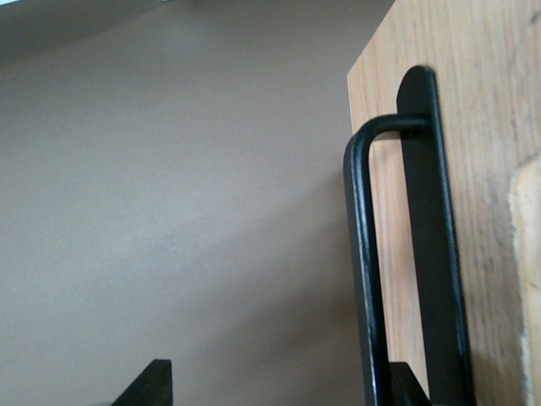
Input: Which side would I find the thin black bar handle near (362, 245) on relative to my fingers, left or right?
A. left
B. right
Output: B. right
